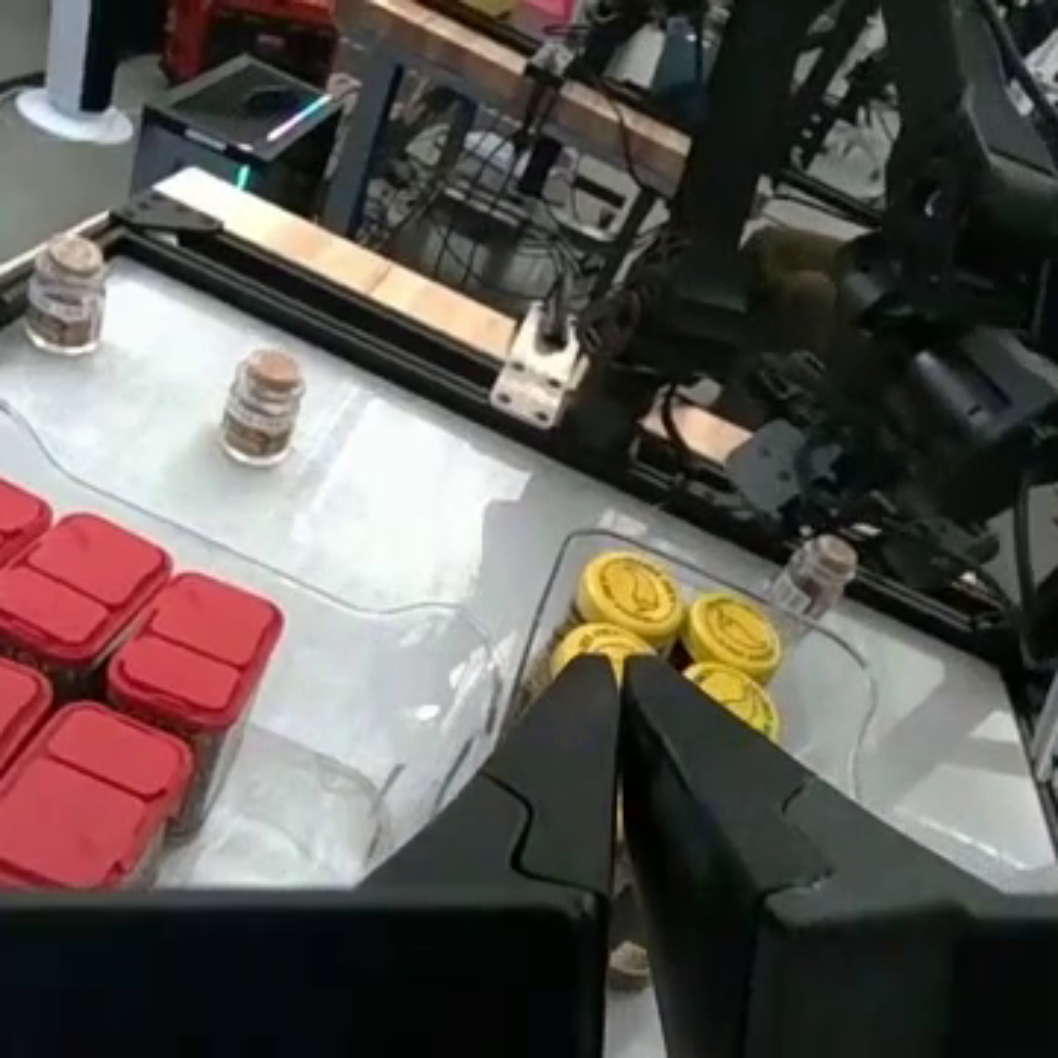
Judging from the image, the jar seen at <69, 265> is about 70 millimetres long.
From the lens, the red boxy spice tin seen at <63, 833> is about 278 millimetres away.
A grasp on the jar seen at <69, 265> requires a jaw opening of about 40 millimetres.
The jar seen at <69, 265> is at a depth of 550 millimetres.
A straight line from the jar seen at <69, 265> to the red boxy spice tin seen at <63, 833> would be 389 millimetres long.
